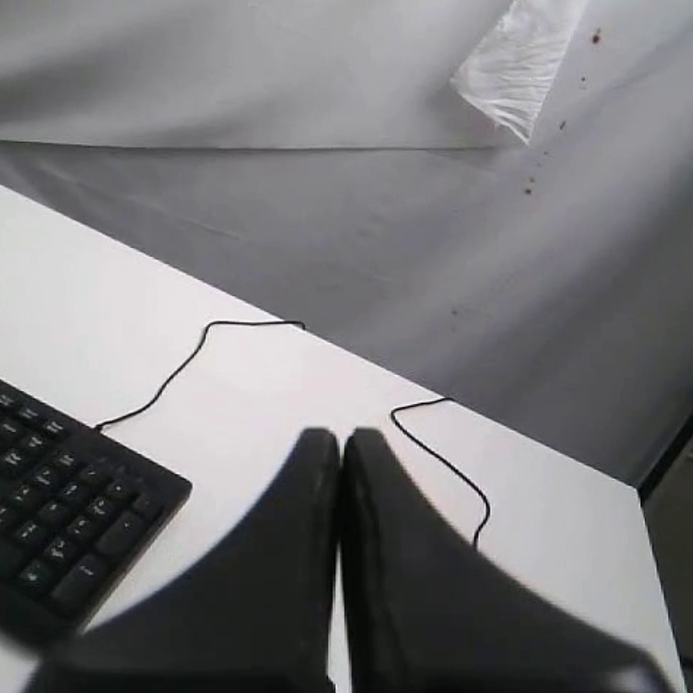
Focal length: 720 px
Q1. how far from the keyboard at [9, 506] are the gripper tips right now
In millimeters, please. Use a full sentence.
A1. From the end effector fingertips to the keyboard it is 344 millimetres.

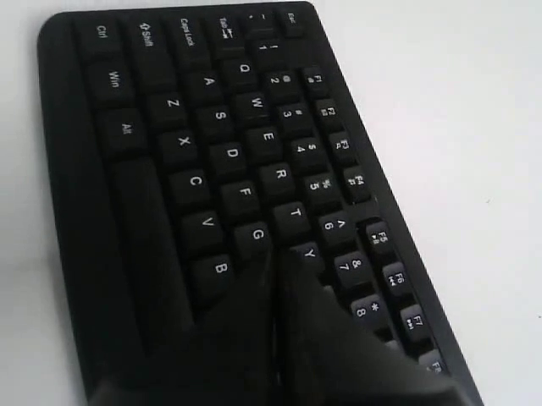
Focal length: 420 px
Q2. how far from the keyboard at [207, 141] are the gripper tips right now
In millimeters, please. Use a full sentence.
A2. From the end effector fingertips to the keyboard it is 86 millimetres.

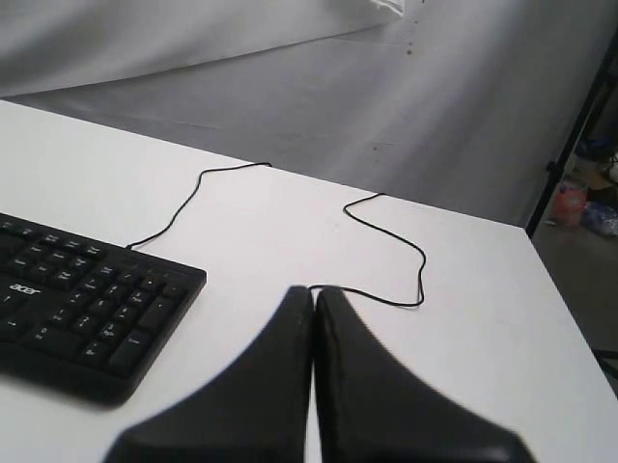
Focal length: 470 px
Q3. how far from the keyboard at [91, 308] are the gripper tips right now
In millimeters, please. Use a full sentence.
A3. From the end effector fingertips to the keyboard it is 281 millimetres.

